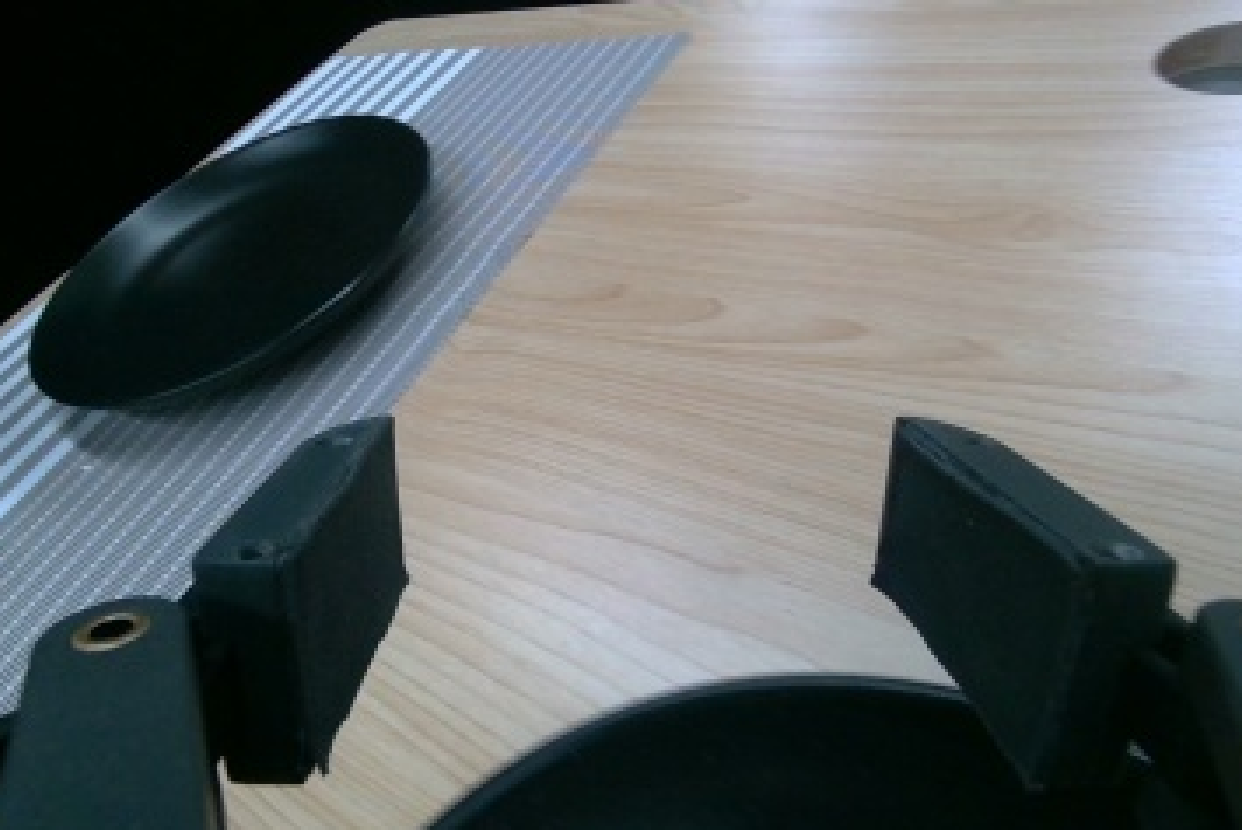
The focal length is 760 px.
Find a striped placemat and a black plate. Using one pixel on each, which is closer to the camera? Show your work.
Striped placemat: pixel (64, 509), depth ≈ 31.1 cm
Black plate: pixel (232, 253), depth ≈ 39.9 cm
Depths: 31.1 < 39.9
Closer to the camera: striped placemat
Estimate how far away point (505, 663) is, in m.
0.207
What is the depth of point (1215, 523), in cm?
17.5
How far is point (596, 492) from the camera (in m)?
0.235
